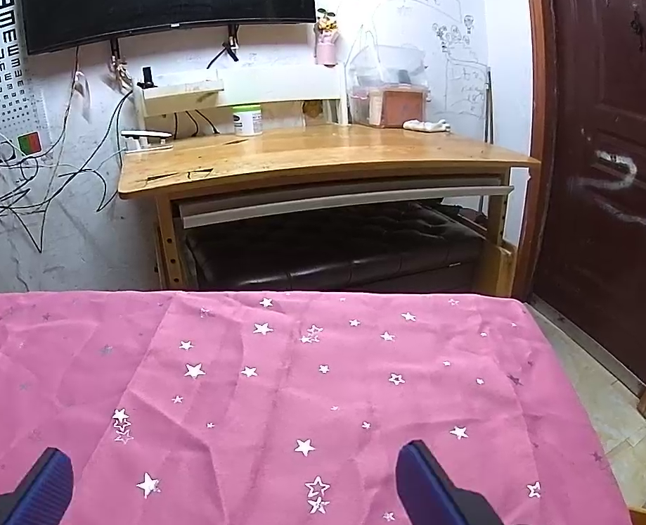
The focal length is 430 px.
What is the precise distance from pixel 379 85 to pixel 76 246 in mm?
1248

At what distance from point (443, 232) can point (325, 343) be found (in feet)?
3.453

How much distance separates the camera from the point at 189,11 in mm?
1186

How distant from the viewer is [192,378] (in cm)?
26.1

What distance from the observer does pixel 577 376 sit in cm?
142.7

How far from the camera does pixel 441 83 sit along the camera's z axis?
5.650 ft

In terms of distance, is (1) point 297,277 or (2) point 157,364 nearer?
(2) point 157,364

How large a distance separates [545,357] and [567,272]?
1.650m

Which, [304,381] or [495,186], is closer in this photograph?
[304,381]

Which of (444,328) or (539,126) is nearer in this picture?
(444,328)

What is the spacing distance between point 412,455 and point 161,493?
5.54 inches

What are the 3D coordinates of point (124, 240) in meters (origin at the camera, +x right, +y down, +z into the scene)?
(-0.702, -0.095, 1.428)

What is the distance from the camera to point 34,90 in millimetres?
1114

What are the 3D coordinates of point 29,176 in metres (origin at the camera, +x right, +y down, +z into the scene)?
(-0.965, -0.334, 1.204)

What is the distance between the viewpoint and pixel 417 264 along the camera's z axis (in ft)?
3.910

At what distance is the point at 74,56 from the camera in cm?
113.5

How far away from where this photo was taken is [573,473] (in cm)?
19.3

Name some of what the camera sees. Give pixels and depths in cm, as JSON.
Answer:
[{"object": "black padded bench", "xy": [333, 252], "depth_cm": 112.9}]
